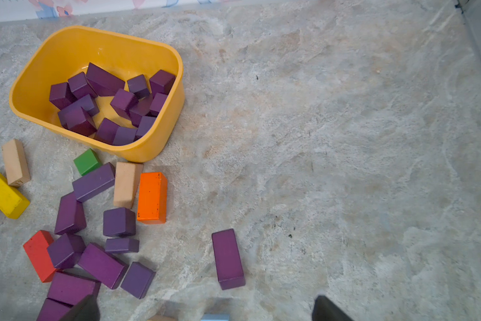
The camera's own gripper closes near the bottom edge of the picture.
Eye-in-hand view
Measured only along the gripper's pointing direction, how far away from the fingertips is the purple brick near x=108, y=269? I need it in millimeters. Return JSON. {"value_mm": 147}
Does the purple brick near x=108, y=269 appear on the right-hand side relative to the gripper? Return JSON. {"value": false}
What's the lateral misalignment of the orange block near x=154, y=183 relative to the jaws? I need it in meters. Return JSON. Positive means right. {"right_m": -0.08}
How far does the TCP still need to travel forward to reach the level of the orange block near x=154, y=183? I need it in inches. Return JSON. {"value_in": 8}
